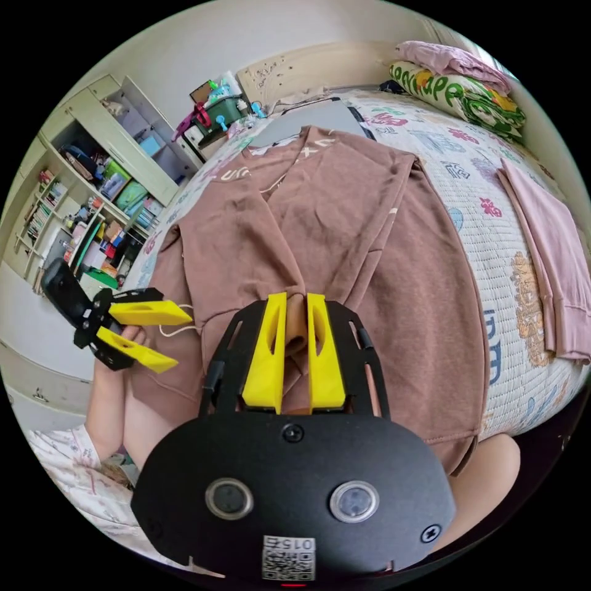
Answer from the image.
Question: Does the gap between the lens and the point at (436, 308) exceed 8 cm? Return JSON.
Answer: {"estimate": true}

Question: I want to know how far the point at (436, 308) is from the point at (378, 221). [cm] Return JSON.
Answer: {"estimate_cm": 13.4}

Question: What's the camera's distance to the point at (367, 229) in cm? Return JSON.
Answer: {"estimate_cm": 20.5}

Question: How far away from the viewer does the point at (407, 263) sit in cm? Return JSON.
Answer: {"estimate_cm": 19.0}

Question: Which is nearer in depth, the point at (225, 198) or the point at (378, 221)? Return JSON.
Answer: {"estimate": "point at (378, 221)"}

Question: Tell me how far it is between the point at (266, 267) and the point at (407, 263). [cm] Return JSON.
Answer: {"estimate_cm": 19.8}

